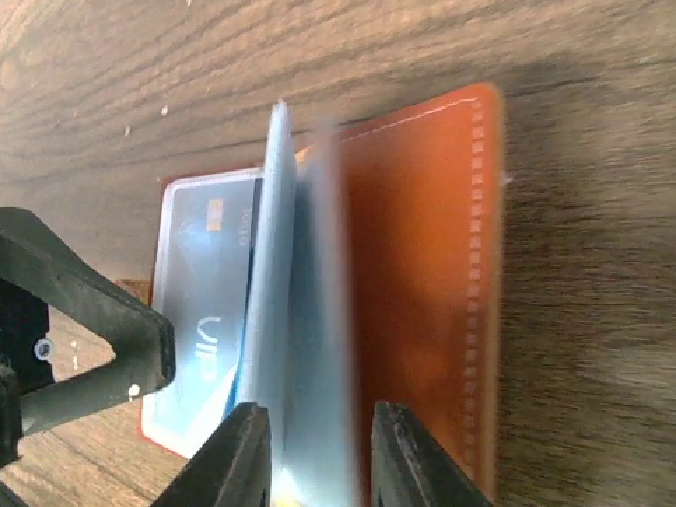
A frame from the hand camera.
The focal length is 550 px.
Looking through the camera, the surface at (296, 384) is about 12.0 centimeters away.
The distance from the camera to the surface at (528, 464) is 11.8 centimeters.
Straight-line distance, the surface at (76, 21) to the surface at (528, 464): 33.4 centimeters.
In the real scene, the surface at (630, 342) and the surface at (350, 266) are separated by 6.0 centimeters, point to point.
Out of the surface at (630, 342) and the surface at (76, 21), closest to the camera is the surface at (630, 342).
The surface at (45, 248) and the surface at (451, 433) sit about 10.6 centimeters from each other.
